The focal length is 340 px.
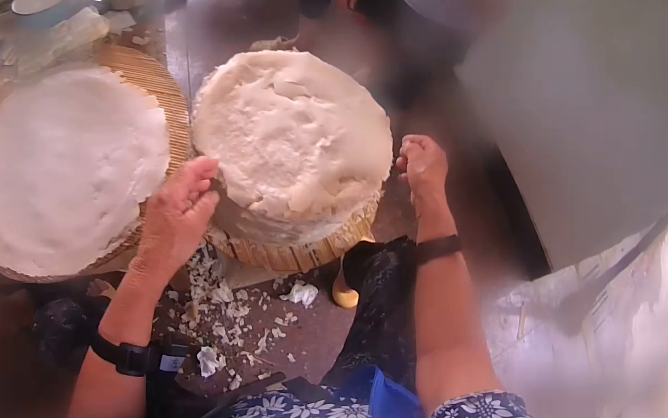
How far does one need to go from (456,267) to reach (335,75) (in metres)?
0.44

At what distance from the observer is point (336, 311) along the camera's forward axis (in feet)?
3.00

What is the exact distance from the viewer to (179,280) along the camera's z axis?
806 millimetres

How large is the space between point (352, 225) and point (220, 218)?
27.1 centimetres

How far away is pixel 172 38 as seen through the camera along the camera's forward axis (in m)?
1.09

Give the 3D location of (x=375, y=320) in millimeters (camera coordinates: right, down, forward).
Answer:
(65, 174, 502)

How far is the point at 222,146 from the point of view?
1.687 feet

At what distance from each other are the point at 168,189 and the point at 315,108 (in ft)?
1.14

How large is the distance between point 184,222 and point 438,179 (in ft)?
1.12

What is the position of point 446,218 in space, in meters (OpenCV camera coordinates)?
(0.149, 0.016, 0.431)

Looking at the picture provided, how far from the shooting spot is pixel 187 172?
32.6cm

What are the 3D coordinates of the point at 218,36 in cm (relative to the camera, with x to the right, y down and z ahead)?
(-47.3, -70.8, 120.6)

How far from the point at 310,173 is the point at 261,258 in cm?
19.4

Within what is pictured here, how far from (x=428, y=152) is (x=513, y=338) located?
99.5 centimetres

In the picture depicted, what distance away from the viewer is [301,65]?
61.7 cm

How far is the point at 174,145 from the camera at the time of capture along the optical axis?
1.418 ft

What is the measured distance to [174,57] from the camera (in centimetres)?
106.2

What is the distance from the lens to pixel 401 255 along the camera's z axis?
18.30 inches
